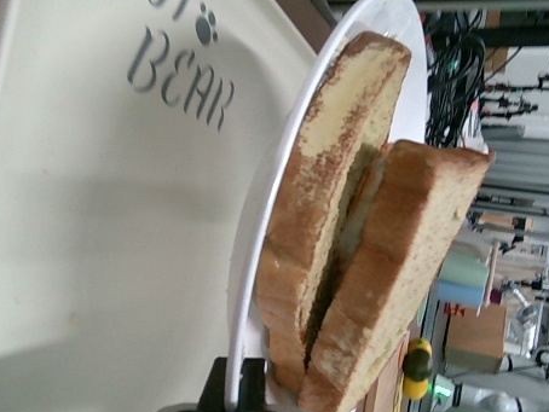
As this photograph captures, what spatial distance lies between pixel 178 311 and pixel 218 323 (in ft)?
0.15

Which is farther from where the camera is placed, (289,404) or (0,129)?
(289,404)

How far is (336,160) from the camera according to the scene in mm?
130

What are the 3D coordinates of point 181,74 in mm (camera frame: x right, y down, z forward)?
(-44, -63, 223)

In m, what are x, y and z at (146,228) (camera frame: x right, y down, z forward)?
(-0.059, 0.011, 0.215)

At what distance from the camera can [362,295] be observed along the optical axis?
15.7 centimetres

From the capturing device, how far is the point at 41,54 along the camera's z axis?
15.5 cm

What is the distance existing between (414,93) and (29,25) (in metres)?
0.17

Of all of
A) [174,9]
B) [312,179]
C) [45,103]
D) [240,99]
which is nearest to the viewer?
[312,179]

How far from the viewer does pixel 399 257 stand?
0.15 m

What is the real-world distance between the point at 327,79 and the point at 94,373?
0.500 ft

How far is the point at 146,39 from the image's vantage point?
19.9 centimetres

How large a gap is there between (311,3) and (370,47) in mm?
233

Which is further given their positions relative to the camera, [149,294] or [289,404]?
[149,294]

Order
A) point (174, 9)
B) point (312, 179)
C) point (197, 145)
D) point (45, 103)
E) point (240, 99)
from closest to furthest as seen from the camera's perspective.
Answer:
point (312, 179), point (45, 103), point (174, 9), point (197, 145), point (240, 99)

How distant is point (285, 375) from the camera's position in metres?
0.18

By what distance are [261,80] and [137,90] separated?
11.4 cm

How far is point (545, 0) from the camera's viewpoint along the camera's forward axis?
0.30 metres

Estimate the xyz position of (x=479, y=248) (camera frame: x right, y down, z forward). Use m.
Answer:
(0.510, 0.106, 1.172)

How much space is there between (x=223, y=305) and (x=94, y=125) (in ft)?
0.48

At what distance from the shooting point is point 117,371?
0.681 ft

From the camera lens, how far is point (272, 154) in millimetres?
135

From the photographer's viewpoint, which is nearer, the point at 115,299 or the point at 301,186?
the point at 301,186
